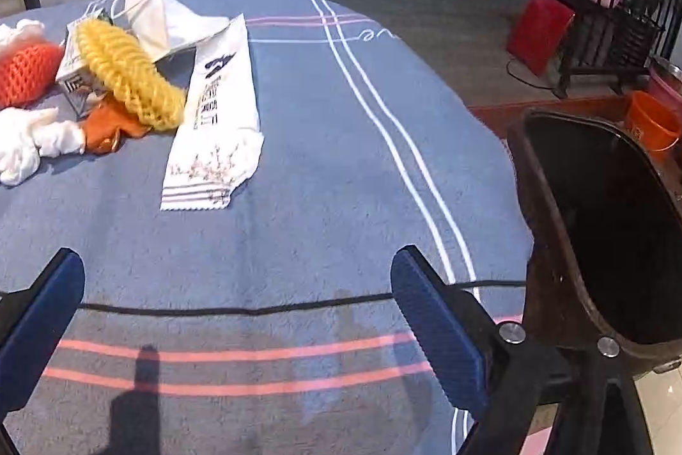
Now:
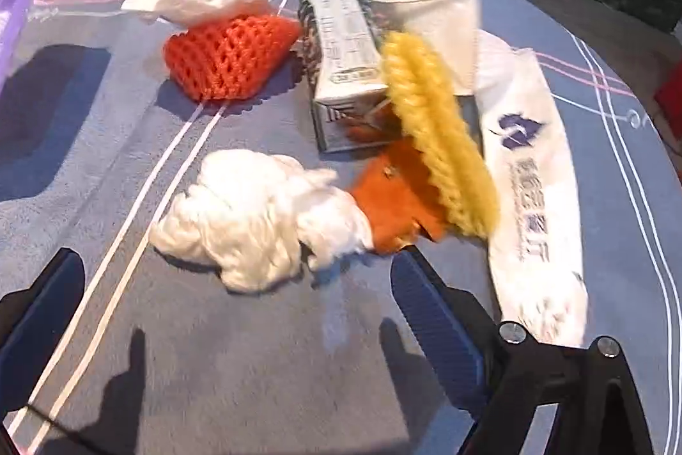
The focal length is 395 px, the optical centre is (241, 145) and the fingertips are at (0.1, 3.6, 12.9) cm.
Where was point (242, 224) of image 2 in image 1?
[5, 146]
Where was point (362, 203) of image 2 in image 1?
[84, 126]
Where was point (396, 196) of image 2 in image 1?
[103, 116]
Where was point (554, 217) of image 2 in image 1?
[224, 99]
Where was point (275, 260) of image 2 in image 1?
[23, 160]
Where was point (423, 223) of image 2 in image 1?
[125, 128]
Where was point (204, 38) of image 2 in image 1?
[2, 67]
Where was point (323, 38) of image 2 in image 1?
[68, 46]
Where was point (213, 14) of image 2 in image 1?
[5, 50]
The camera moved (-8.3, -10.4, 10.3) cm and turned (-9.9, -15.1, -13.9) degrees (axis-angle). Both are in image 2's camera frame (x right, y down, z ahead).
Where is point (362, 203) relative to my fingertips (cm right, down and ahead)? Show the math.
Same point in image 1: (84, 126)
Lens distortion: small
Corrected for the turn = (84, 126) rotated by (9.9, 15.1, 13.9) degrees = (209, 36)
Shift in y = 36 − 203 = -167 px
Pixels from centre = 36 − 145 = -109 px
Depth = (focal length × move down − pixels from centre × move ahead) ÷ shift = (395 × (-10.4) − (-109) × 10.3) ÷ (-167) = (-4108 − (-1122.7)) ÷ (-167) = -2985.3 ÷ (-167) = 17.9 cm
Right of the camera ≈ 5.7 cm
Down from the camera ≈ 2.7 cm
Offset = (right, down, depth) − fingertips = (5.7, 2.7, 17.9) − (0.1, 3.6, 12.9) = (5.6, -0.9, 5.0) cm
If I closed now, would that point be between the fingertips? no
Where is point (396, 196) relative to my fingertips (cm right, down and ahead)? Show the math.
Same point in image 1: (103, 116)
Lens distortion: too large to triangulate
Depth by eye ≈ 16.9 cm
Right of the camera ≈ 7.1 cm
Down from the camera ≈ 2.3 cm
Offset = (right, down, depth) − fingertips = (7.1, 2.3, 16.9) − (0.1, 3.6, 12.9) = (7.0, -1.3, 4.0) cm
If I closed now, would that point be between the fingertips? no
